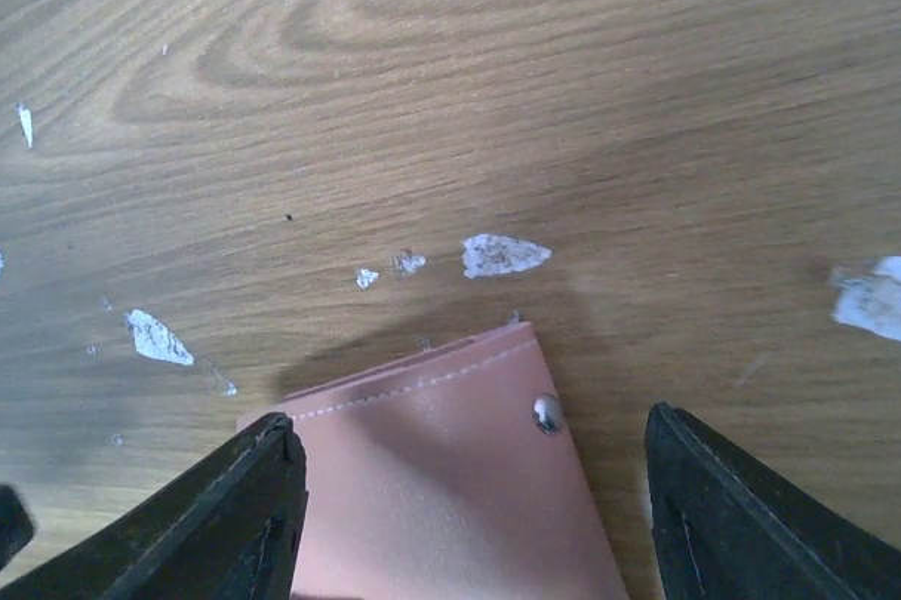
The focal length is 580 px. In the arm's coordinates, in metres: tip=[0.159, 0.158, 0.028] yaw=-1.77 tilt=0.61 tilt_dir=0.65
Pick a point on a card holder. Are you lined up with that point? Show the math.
Card holder: at (449, 492)
Spot straight below the gripper: (483, 440)
Gap right in the picture ≈ -0.006 m
Gap up in the picture ≈ -0.010 m
Picture right, in the arm's axes = (cos(yaw), sin(yaw)) = (cos(-1.77), sin(-1.77)) = (-0.198, -0.980)
Picture up, in the arm's axes = (-sin(yaw), cos(yaw)) = (0.980, -0.198)
Move = gap right × picture right + gap up × picture up = -0.006 × (-0.198, -0.980) + (-0.010) × (0.980, -0.198) = (-0.009, 0.008) m
Goal = tip + move = (0.159, 0.158) + (-0.009, 0.008) = (0.150, 0.166) m
Distance to move = √((-0.009)² + 0.008²) = 0.012 m
Lined up (within 0.02 m)? 0.012 < 0.02, so yes
